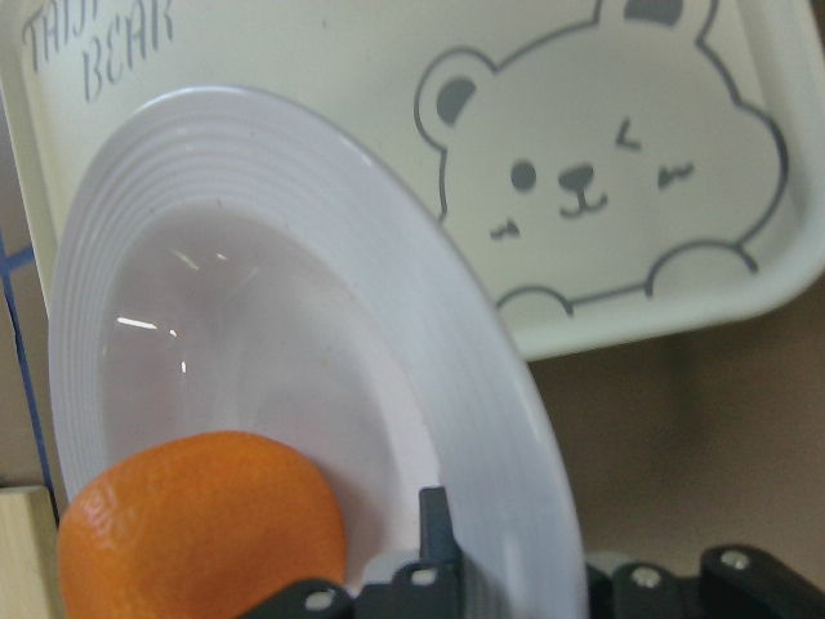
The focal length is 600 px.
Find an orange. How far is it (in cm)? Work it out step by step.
Location: (204, 522)
Edges: (59, 545), (338, 510)
Size in the image = √((338 − 59)² + (545 − 510)²) = 281 px
True size ≈ 6.9 cm
Distance from the camera = focal length × true size ÷ size in the image = 600 × 6.9 ÷ 281 = 14.7 cm
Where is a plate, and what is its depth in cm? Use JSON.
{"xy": [253, 280], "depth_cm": 17.1}
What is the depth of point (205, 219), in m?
0.159
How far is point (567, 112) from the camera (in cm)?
19.7
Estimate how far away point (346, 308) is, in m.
0.153
